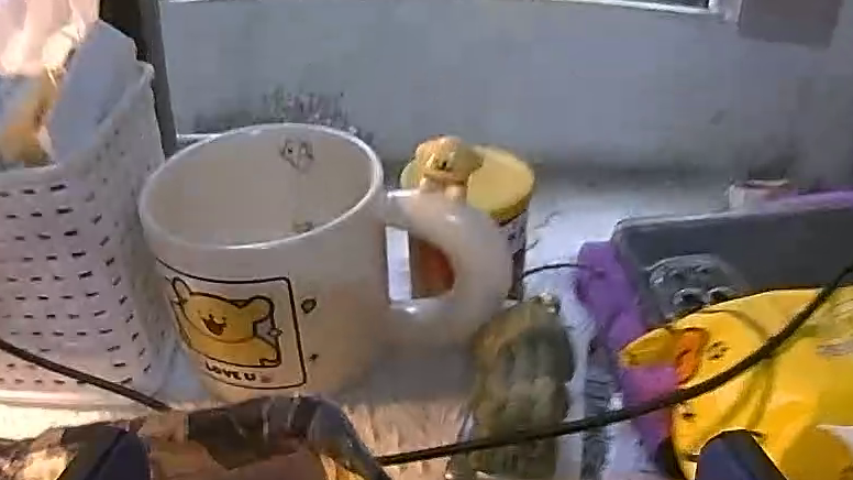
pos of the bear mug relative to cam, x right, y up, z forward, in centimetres (-4.7, -0.3, 21.9)
